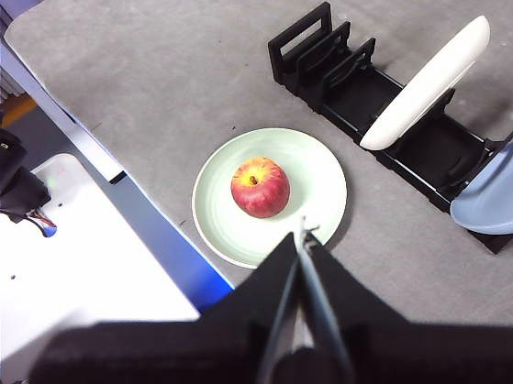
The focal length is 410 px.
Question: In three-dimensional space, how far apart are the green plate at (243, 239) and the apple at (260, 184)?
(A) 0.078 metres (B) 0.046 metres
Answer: A

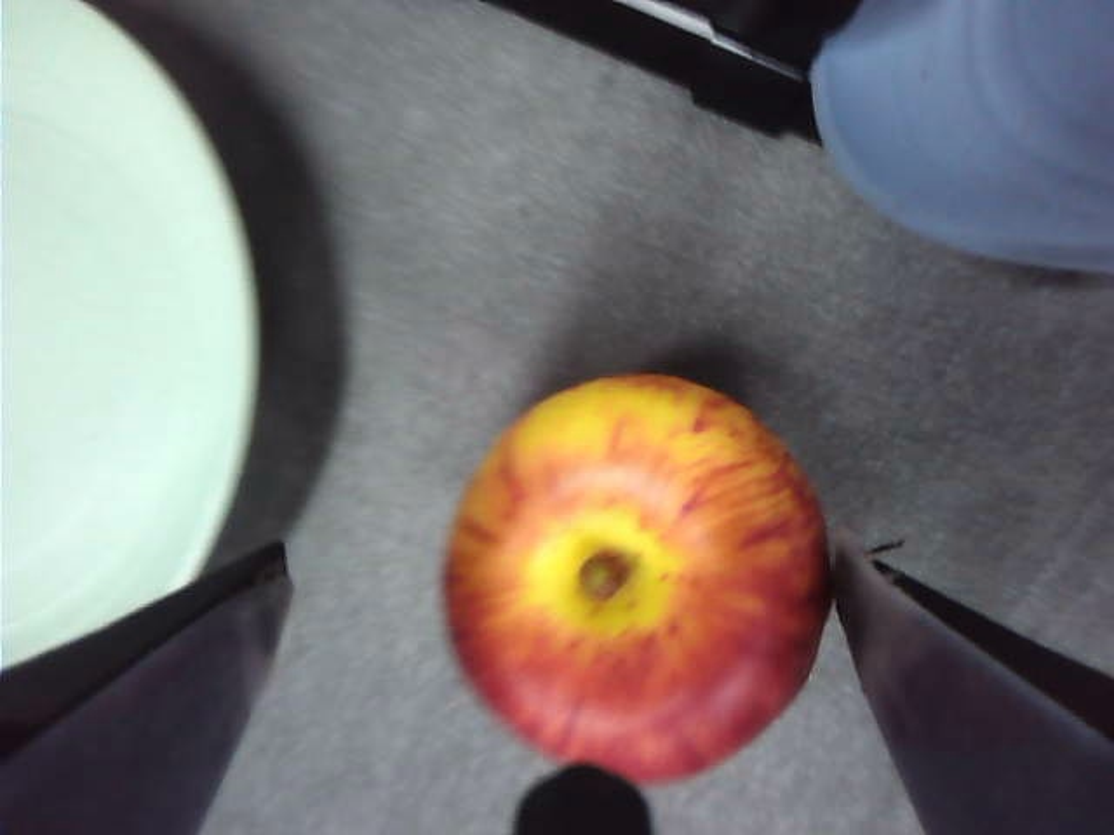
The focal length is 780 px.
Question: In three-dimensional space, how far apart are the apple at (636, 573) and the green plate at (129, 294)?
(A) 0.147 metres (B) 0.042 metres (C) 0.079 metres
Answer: A

